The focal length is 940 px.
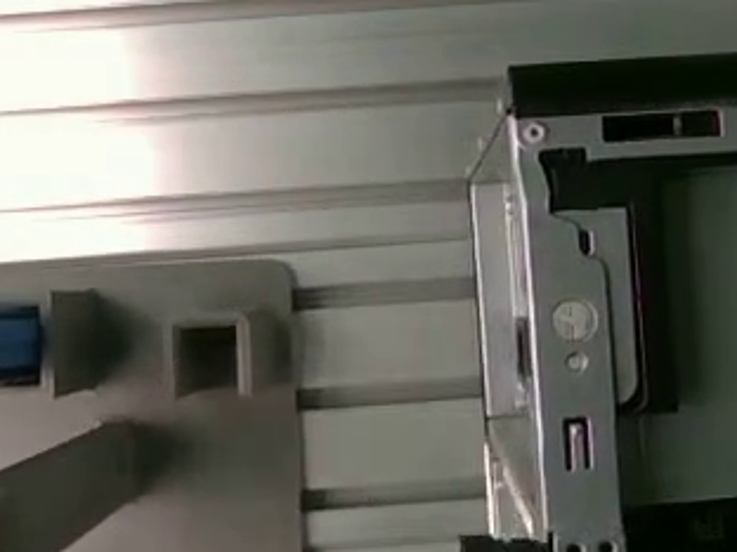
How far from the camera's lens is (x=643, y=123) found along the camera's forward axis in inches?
8.04

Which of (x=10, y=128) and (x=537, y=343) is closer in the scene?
(x=537, y=343)

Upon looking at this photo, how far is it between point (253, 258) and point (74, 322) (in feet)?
0.231

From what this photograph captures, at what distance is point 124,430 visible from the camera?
0.369 m

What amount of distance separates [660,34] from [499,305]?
0.427 feet

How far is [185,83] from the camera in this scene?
381mm

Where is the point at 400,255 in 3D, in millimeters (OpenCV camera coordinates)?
(13, -8, 376)

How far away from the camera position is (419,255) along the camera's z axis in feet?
1.232

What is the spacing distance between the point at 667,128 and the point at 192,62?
0.231 metres

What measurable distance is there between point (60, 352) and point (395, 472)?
0.135 metres

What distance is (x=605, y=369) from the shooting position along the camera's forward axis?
200 millimetres

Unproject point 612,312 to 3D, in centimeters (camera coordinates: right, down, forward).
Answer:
(5.3, 0.8, 20.1)

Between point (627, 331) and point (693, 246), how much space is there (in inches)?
1.14

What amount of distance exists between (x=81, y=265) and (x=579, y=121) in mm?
243

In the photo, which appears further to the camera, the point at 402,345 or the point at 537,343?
the point at 402,345

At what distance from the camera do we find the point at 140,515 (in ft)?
1.235

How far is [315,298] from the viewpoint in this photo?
1.240ft

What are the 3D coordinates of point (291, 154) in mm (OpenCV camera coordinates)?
(-30, -49, 379)

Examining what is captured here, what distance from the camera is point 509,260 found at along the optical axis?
35.9 centimetres

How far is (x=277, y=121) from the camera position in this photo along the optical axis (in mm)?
379

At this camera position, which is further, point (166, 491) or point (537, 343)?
point (166, 491)
